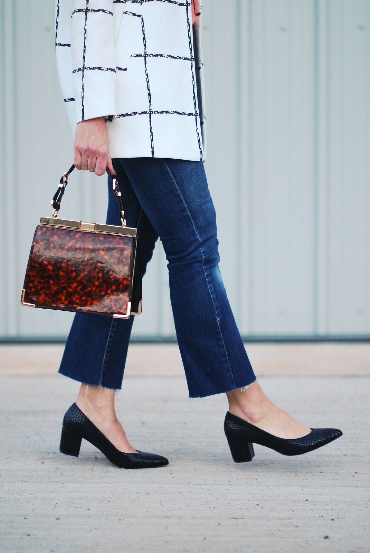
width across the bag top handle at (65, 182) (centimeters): 13.7
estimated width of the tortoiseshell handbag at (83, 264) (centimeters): 24.4
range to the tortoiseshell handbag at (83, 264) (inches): 59.4
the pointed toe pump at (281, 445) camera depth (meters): 1.573
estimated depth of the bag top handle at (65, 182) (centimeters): 155.4
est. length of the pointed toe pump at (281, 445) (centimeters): 24.4
